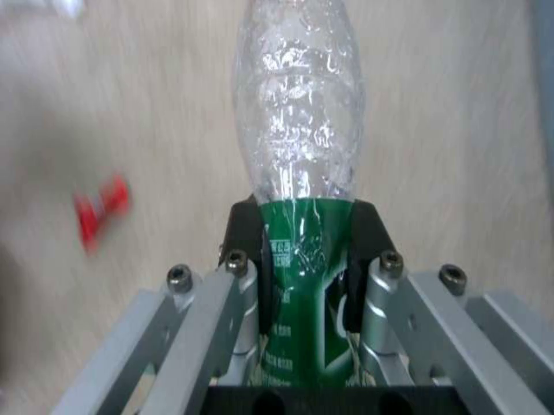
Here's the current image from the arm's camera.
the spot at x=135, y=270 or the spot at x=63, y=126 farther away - The spot at x=63, y=126.
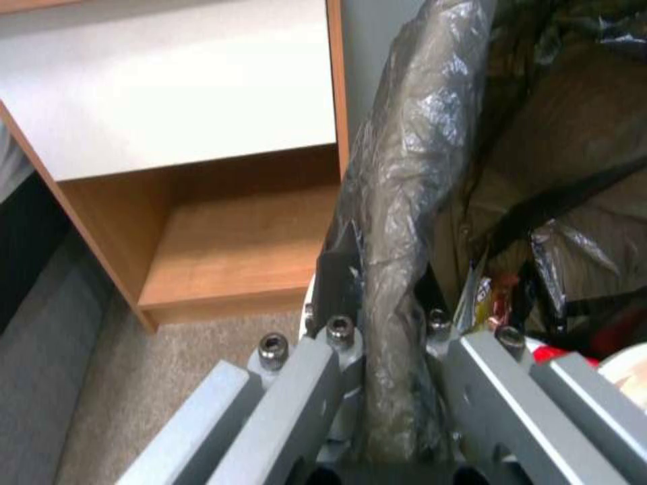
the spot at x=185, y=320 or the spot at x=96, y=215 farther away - The spot at x=185, y=320.
